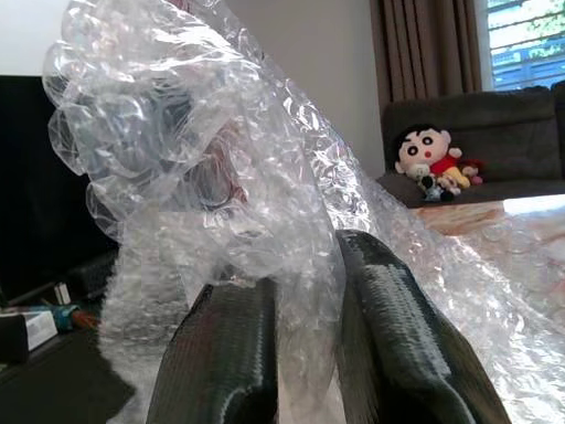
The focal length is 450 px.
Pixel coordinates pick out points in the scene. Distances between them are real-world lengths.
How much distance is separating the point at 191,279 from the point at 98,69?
51mm

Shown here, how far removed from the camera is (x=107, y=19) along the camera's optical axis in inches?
3.98

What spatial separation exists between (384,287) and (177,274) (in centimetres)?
4.6

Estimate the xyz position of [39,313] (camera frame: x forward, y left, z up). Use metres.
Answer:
(0.999, 0.552, -0.229)

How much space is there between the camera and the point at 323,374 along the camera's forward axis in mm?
90

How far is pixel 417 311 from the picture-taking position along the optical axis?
6.6 centimetres

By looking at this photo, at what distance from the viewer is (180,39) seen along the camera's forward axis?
100 millimetres

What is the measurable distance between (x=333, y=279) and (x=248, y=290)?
0.019 m

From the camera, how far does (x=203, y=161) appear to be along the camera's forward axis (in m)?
0.093

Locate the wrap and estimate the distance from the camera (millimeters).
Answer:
(189, 135), 94 millimeters

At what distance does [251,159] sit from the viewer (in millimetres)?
93

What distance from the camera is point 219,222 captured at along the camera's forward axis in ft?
0.293

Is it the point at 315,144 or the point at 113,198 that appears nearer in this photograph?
the point at 113,198

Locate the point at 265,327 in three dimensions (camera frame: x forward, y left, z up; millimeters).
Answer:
(64, 3, -16)

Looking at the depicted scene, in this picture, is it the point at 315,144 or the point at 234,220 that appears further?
the point at 315,144

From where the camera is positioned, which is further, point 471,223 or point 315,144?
point 471,223

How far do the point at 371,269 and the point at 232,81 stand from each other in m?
0.050

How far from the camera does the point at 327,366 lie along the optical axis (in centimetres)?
8.9
